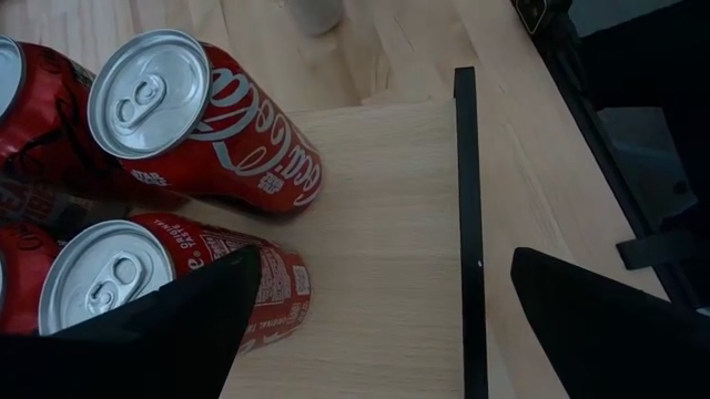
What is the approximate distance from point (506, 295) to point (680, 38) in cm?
57.6

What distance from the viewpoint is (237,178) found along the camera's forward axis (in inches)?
6.05

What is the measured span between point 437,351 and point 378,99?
0.289 m

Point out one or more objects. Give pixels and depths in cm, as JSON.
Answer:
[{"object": "thin dark bar", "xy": [466, 222], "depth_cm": 18.5}]

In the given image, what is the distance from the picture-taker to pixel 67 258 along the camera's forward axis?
123 mm

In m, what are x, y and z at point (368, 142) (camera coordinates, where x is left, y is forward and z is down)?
(-0.008, 0.242, -0.041)

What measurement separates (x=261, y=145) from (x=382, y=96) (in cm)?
28.3

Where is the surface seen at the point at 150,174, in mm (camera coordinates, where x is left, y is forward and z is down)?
(78, 134, -11)

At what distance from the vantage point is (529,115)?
36.8 centimetres

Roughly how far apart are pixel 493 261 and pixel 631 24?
0.552 m

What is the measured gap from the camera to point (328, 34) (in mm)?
443

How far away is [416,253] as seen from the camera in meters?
0.220

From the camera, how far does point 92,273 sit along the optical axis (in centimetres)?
12.1

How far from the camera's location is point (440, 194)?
0.224 meters

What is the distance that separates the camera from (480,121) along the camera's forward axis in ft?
1.239

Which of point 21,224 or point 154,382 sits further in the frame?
point 21,224

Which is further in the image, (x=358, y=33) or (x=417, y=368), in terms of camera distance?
(x=358, y=33)

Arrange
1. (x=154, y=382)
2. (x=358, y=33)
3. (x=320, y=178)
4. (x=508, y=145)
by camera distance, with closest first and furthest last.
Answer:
(x=154, y=382) < (x=320, y=178) < (x=508, y=145) < (x=358, y=33)
